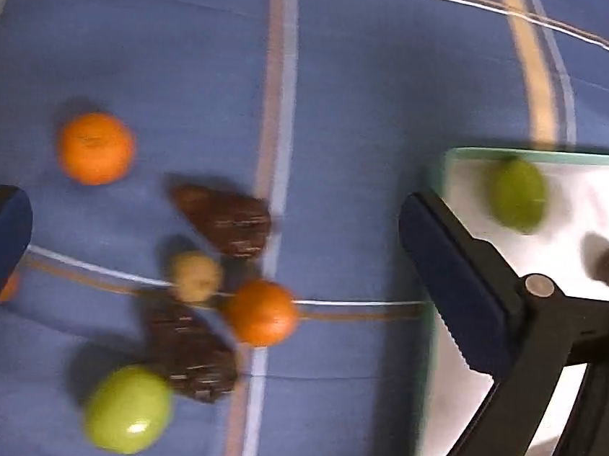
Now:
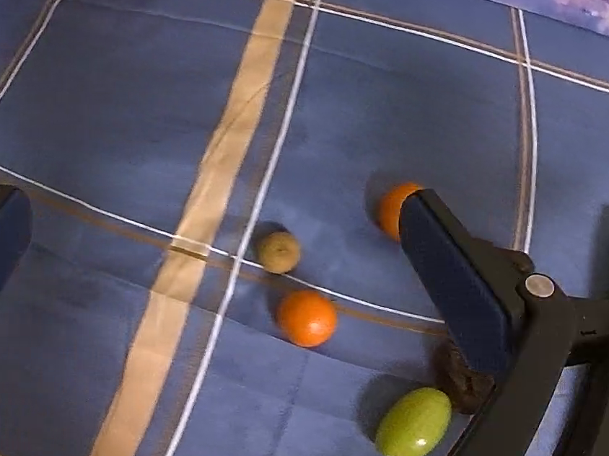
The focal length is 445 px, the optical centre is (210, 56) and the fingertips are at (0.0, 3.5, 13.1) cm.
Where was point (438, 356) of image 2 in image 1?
[151, 325]
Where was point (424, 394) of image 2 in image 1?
[139, 370]
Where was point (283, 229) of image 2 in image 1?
out of view
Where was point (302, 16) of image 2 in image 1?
out of view
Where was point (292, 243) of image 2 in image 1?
out of view
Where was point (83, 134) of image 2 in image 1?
out of view
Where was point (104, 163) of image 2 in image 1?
out of view
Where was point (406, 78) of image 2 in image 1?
out of view
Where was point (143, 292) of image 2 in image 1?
out of view
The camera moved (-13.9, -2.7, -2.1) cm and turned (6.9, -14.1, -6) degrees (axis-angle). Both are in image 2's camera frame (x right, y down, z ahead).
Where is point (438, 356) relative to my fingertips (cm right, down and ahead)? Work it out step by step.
In image 1: (151, 325)
Lens distortion: too large to triangulate
Estimated depth: about 20.4 cm
Right of the camera: about 14.3 cm
Down from the camera: about 18.8 cm
Offset = (right, down, depth) - fingertips = (14.3, 18.8, 20.4) - (0.0, 3.5, 13.1) = (14.3, 15.3, 7.3) cm
Between the fingers? no
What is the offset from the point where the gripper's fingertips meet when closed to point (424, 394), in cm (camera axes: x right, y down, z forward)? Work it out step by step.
In image 1: (139, 370)
Lens distortion: too large to triangulate
Estimated depth: about 17.6 cm
Right of the camera: about 12.2 cm
Down from the camera: about 19.3 cm
Offset = (right, down, depth) - fingertips = (12.2, 19.3, 17.6) - (0.0, 3.5, 13.1) = (12.2, 15.8, 4.5) cm
Between the fingers? no
